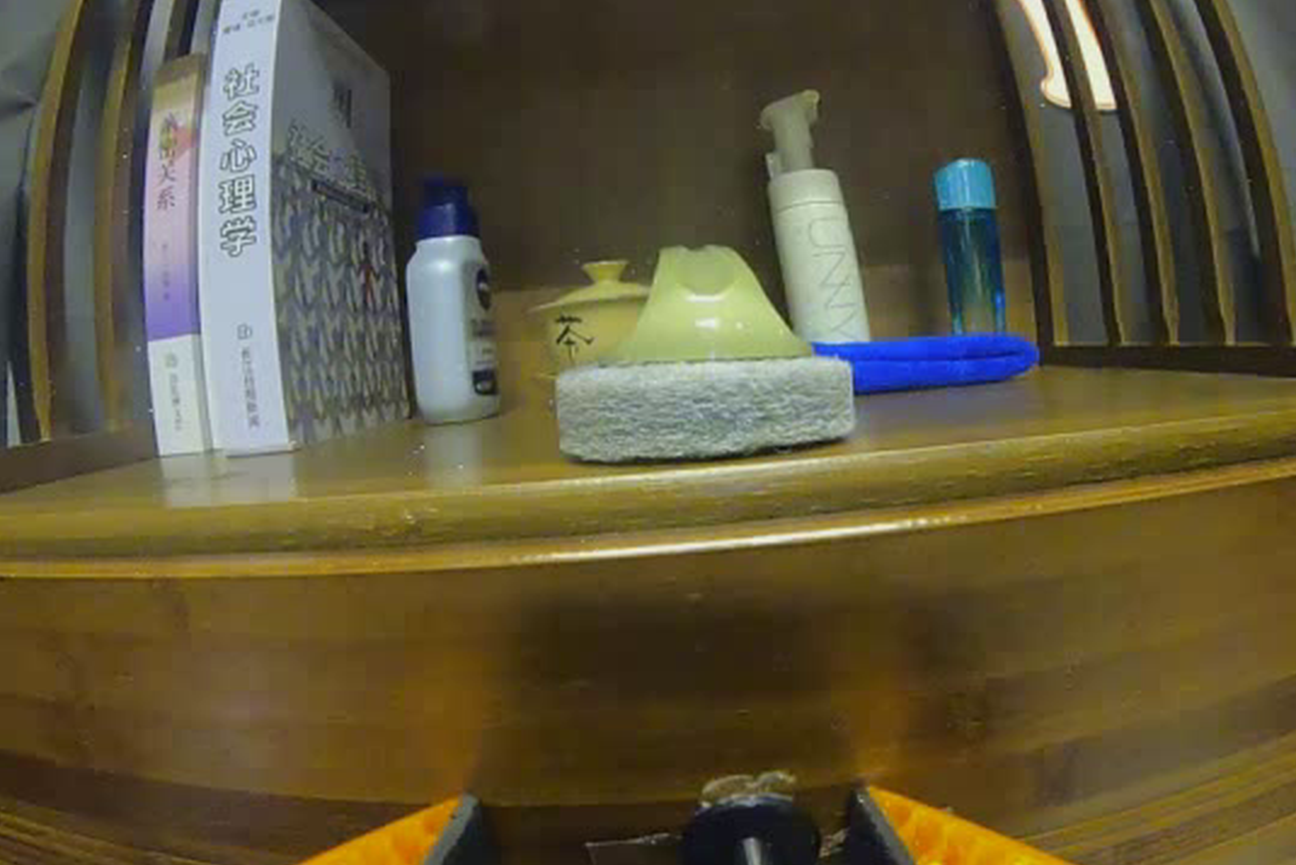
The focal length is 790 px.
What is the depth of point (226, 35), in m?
0.266
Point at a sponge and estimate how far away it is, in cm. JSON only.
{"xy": [652, 410], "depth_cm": 17.9}
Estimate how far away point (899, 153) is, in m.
0.487
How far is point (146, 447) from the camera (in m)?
0.326
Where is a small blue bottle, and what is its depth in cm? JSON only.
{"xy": [965, 180], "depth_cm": 39.4}
